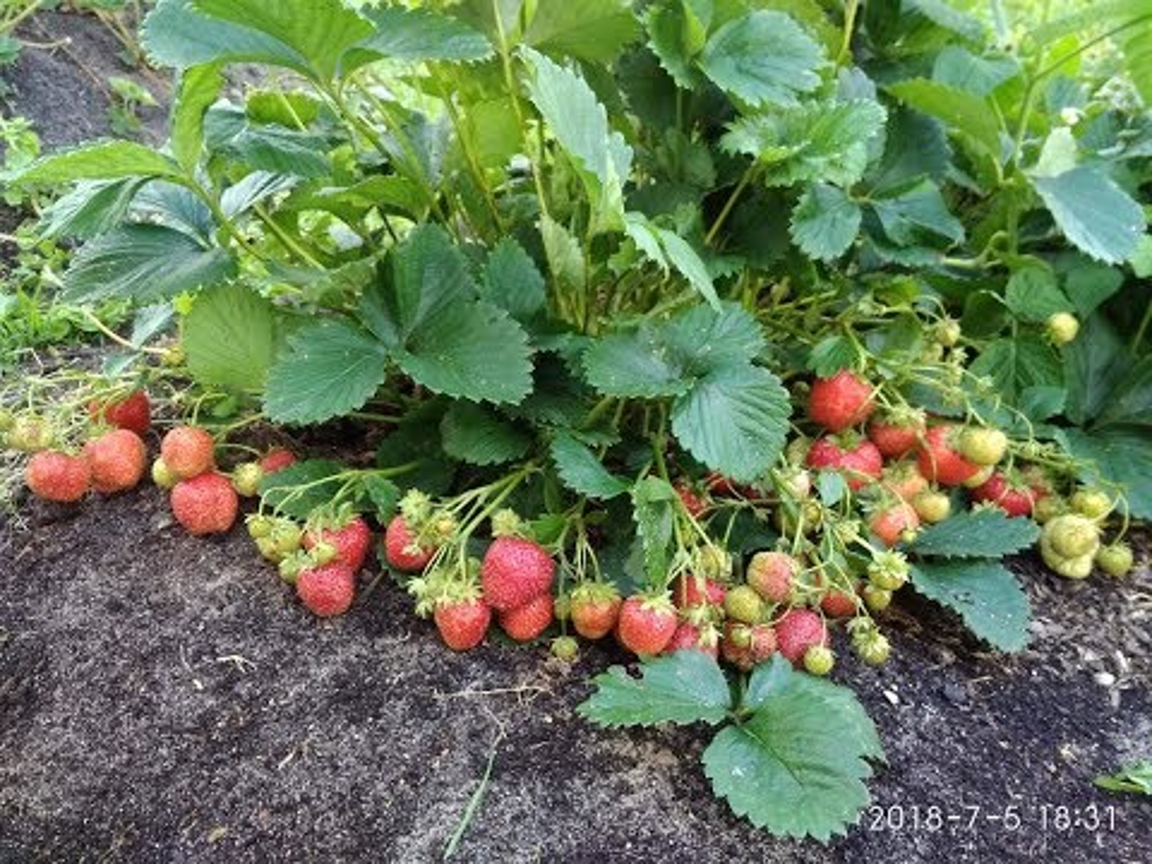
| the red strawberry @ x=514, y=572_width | 3.3 cm |
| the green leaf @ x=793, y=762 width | 6.6 cm |
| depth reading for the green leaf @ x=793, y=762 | 77.7 cm |
